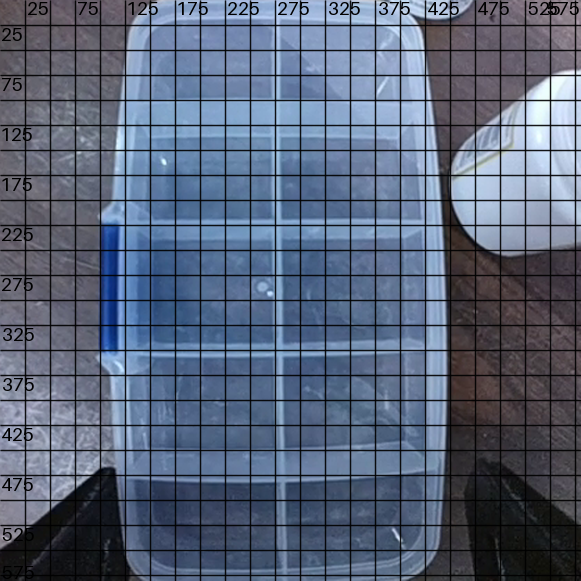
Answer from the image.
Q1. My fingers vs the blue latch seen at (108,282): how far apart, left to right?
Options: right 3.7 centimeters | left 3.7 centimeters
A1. left 3.7 centimeters

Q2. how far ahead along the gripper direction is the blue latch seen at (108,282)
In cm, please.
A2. 1.1 centimeters

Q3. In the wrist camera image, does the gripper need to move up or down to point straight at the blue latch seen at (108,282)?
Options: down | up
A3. up

